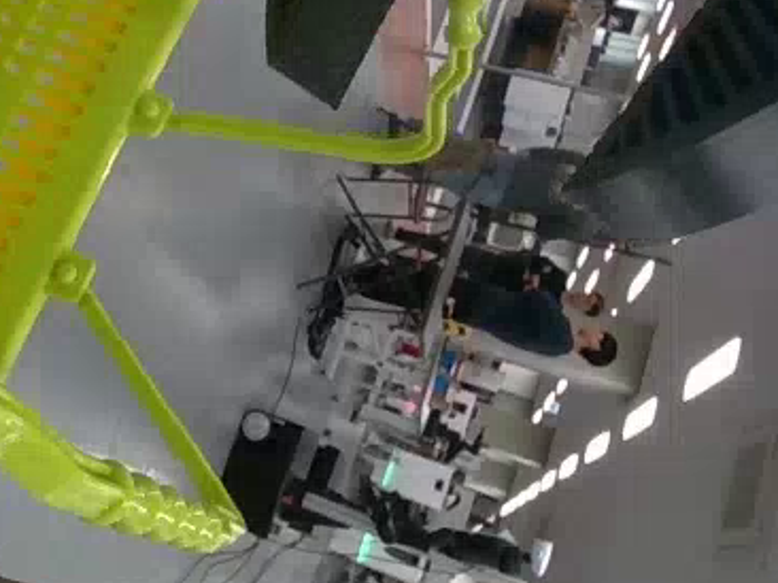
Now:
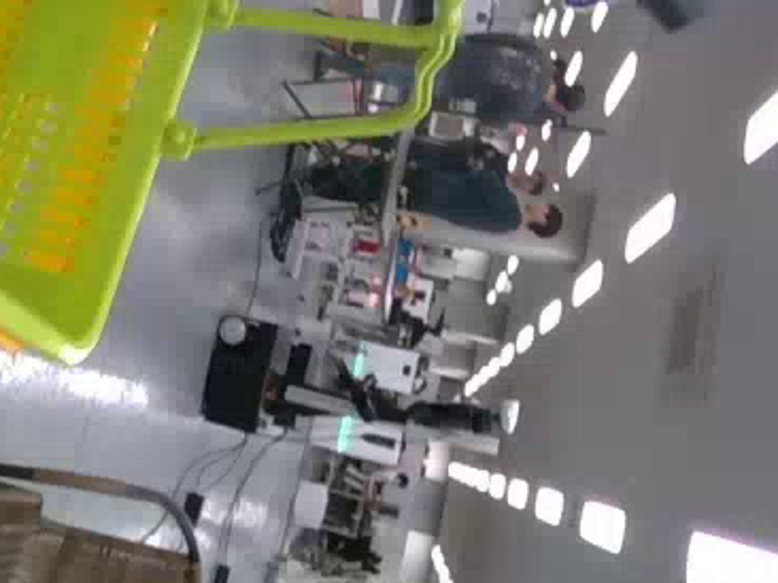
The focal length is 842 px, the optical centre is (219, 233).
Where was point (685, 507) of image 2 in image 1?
out of view
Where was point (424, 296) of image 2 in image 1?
[464, 410]
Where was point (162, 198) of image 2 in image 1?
[191, 284]
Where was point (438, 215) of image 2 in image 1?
[485, 329]
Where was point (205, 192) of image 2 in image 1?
[239, 281]
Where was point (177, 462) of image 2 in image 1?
[181, 558]
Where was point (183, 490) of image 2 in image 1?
out of view
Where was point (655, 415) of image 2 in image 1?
[703, 575]
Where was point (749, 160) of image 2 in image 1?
out of view
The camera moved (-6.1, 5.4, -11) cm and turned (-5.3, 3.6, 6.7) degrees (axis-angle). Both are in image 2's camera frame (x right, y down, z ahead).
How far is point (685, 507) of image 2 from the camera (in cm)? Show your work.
Same point in image 1: out of view, so can't triangulate
Depth ≈ 456.6 cm
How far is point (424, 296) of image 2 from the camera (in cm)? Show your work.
Same point in image 1: (464, 410)
Lens distortion: small
Without the rotation = (464, 410) rotated by (5.3, -3.6, -6.7) degrees = (419, 302)
Disparity in y = 302 - 296 = 6 px, too small to triangulate
Depth ≈ 791.7 cm
